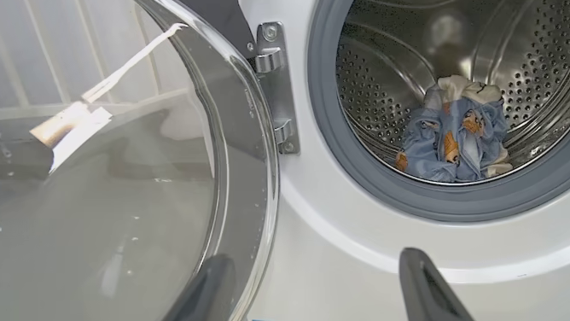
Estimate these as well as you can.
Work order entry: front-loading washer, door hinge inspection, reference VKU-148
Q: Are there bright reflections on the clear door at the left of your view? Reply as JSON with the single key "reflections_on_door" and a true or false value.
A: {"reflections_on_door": true}
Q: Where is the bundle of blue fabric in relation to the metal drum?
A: The bundle of blue fabric is inside the metal drum.
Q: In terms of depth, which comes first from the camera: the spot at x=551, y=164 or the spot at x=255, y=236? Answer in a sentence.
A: The spot at x=255, y=236 is nearer the lens.
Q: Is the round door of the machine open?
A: Yes, it is open.
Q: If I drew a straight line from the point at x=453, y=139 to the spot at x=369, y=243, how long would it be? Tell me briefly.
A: ~17.9 centimetres
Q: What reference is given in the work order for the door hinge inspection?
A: The reference given for the door hinge inspection is VKU-148.
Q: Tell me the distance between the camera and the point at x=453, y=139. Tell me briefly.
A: About 52.2 centimetres.
